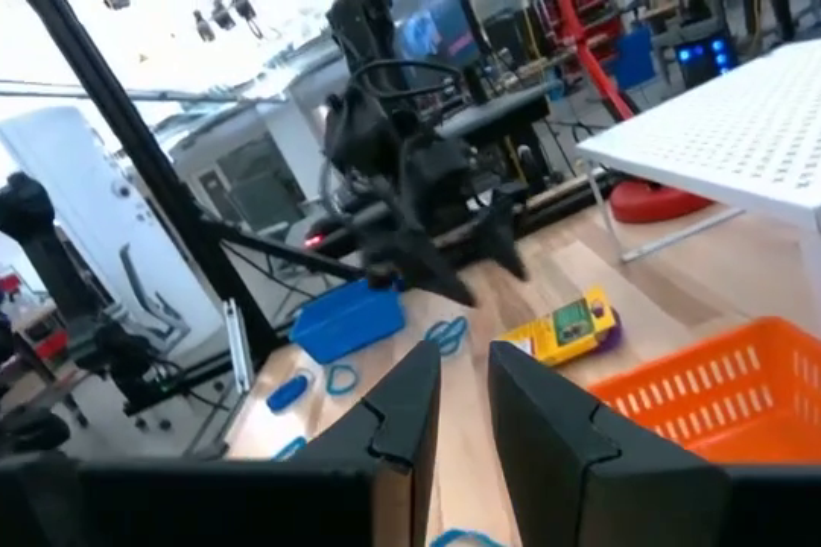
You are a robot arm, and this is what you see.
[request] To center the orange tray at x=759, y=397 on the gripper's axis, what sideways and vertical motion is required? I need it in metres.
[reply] The gripper should go 0.185 m right and 0.107 m down.
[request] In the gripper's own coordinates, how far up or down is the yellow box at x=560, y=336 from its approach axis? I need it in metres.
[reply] The up/down move of the end effector in its own frame that lines it up with the yellow box at x=560, y=336 is 0.141 m down.
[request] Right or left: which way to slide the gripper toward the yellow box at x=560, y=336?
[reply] Right, judging by the image.
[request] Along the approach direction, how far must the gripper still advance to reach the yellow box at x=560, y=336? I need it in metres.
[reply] The yellow box at x=560, y=336: 0.285 m.
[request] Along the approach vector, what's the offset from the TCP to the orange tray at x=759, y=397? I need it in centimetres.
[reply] About 14.4 cm along the axis.
